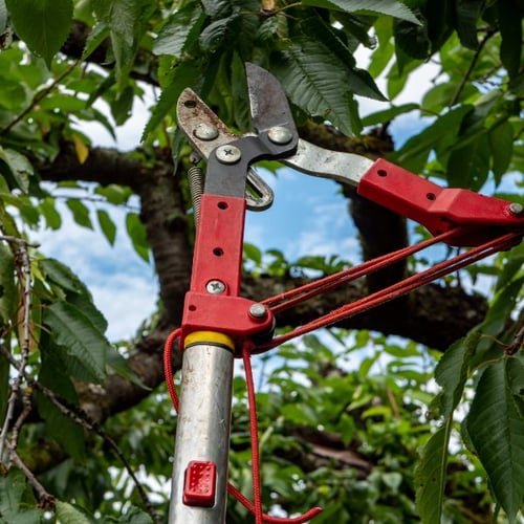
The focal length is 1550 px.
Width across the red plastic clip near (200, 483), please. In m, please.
0.017 metres

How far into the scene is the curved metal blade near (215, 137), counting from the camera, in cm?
102.8 centimetres

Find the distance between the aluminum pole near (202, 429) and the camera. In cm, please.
90.8 centimetres

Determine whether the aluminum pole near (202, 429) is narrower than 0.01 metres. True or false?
false

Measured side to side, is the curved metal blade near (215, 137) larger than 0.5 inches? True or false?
true

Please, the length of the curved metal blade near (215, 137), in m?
0.095 metres

